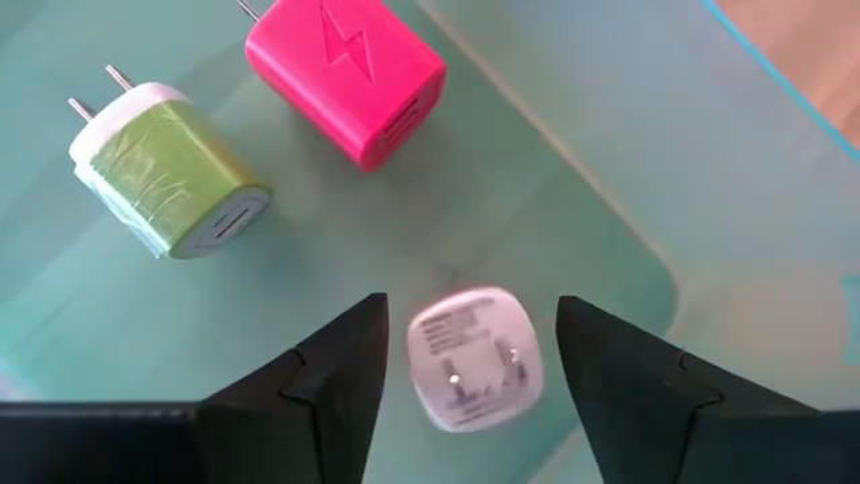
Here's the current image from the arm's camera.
Taking horizontal pixel position as a number rising toward the right, does the white charger at pixel (469,362) score lower than the green charger at pixel (168,167)?
no
In the image, which direction should the green charger at pixel (168,167) be nudged to increase its distance from the white charger at pixel (469,362), left or right?
left
